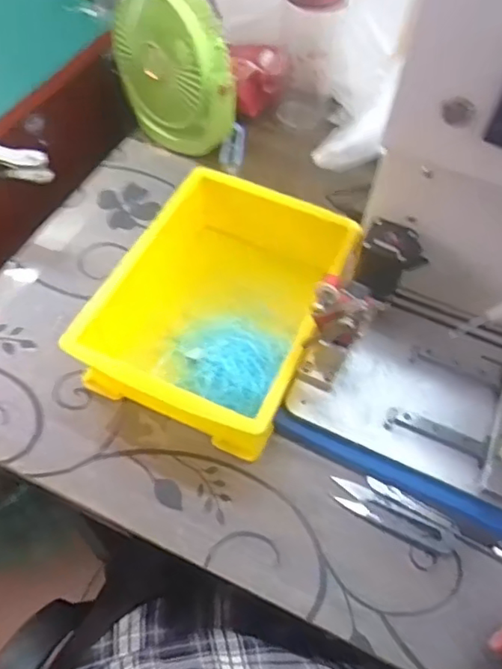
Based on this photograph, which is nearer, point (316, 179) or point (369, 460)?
point (369, 460)

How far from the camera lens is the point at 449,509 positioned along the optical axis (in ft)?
1.508

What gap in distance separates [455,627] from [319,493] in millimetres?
133

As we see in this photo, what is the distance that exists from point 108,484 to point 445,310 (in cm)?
32.7

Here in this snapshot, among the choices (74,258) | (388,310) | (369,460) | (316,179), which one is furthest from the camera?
(316,179)

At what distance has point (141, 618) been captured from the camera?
19.74 inches

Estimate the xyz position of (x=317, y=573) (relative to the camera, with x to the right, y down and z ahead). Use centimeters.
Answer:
(5.1, 18.1, 44.7)

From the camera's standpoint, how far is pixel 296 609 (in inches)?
17.04

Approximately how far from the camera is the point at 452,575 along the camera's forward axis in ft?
1.463

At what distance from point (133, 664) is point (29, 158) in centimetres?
45.2

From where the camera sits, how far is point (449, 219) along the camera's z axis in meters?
0.482

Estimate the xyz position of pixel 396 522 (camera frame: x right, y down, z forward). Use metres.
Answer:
(0.115, 0.149, 0.462)

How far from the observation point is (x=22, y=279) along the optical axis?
1.859 ft

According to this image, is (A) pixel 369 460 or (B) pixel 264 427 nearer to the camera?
(B) pixel 264 427

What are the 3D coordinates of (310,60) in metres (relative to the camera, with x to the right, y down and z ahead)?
(0.070, -0.323, 0.664)

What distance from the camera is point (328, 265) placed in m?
0.542

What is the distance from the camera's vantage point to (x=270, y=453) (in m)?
0.493

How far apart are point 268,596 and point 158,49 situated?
0.548 m

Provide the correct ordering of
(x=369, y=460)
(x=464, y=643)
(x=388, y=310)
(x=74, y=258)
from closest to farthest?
(x=464, y=643) < (x=369, y=460) < (x=388, y=310) < (x=74, y=258)

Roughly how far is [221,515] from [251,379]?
11.2 centimetres

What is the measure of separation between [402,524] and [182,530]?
6.81 inches

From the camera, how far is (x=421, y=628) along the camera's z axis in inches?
16.64

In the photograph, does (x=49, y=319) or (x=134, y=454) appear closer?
(x=134, y=454)
